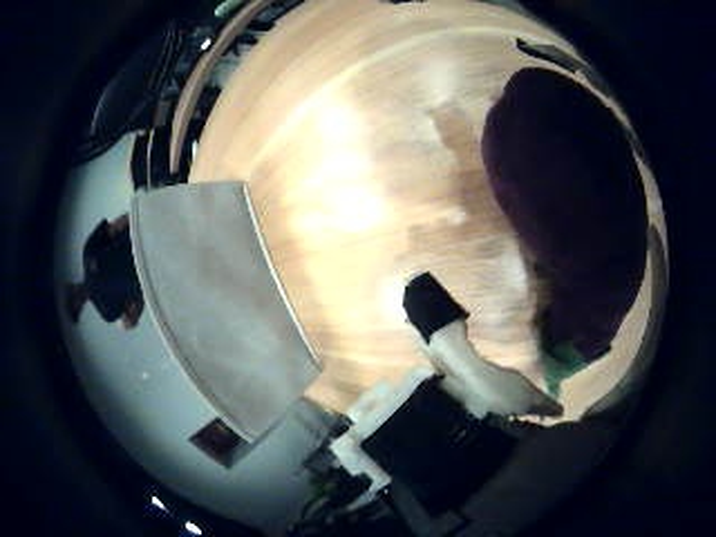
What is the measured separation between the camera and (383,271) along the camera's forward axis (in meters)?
0.137

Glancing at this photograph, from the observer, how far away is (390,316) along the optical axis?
14.8 cm

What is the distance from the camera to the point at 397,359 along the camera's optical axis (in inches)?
6.37

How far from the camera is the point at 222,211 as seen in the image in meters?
0.166

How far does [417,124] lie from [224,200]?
0.220 m

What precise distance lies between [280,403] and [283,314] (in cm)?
12.5

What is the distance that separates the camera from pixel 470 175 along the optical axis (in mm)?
84

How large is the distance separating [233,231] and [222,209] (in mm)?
32

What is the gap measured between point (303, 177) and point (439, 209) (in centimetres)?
12.3

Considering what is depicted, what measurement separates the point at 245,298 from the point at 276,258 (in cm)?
6.4

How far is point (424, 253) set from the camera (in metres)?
0.116

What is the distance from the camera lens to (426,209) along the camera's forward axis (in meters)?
0.105

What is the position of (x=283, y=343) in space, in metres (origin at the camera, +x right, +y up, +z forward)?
(-0.097, -0.105, 0.200)

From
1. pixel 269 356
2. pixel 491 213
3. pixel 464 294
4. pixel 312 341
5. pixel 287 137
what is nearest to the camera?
pixel 491 213

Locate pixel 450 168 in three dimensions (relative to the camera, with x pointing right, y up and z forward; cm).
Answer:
(5.9, 6.0, 8.9)

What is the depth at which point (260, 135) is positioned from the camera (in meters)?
0.156

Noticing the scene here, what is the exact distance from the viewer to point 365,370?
19.4 cm

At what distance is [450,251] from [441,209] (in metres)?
0.029

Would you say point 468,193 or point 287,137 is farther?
point 287,137

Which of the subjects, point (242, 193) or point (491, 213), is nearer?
point (491, 213)

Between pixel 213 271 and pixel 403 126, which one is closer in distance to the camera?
pixel 403 126

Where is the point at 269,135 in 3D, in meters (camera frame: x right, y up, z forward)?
(-0.099, 0.147, 0.149)

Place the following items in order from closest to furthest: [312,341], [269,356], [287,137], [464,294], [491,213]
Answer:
1. [491,213]
2. [464,294]
3. [287,137]
4. [269,356]
5. [312,341]
